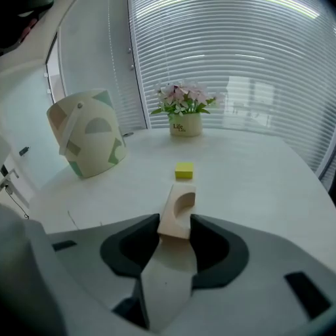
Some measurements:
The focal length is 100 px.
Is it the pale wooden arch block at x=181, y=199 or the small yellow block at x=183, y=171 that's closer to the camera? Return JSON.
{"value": "pale wooden arch block"}
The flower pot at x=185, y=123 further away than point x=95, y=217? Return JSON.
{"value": true}
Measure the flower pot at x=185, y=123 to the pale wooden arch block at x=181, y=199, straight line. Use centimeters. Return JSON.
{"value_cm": 26.6}
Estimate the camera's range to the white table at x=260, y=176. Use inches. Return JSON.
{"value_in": 5.2}
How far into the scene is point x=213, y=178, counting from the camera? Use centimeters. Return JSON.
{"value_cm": 15.5}
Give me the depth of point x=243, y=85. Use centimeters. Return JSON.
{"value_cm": 24.4}
